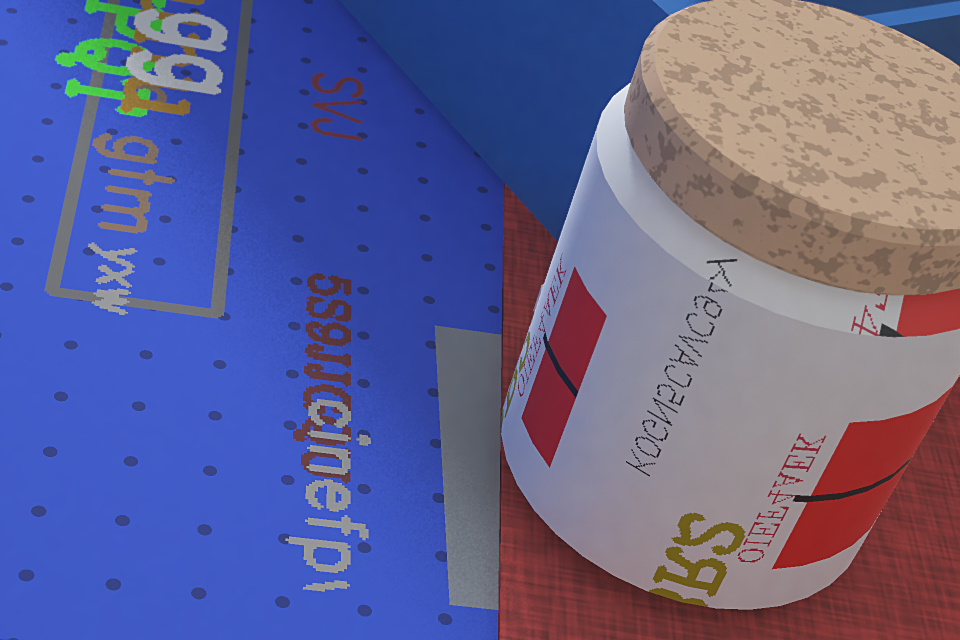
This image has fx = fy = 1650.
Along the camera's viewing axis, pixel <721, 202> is 28.4 centimetres out.
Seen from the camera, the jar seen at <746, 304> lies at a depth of 28.7 centimetres.
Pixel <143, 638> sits 30.6 centimetres from the camera.
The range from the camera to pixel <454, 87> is 45.1 centimetres.
